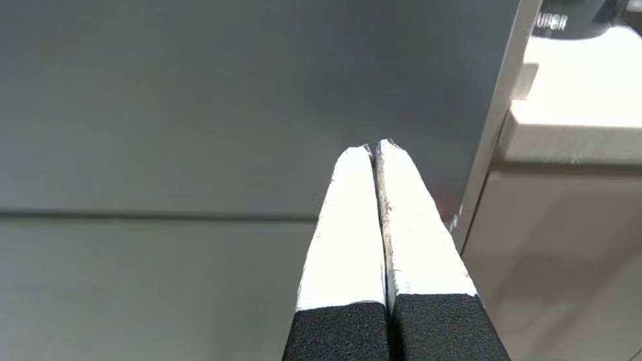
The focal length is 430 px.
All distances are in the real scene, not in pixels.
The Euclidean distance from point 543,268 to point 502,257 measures 6 centimetres.
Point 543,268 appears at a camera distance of 49 centimetres.
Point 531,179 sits 40 centimetres from the camera.
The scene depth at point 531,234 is 45 centimetres.
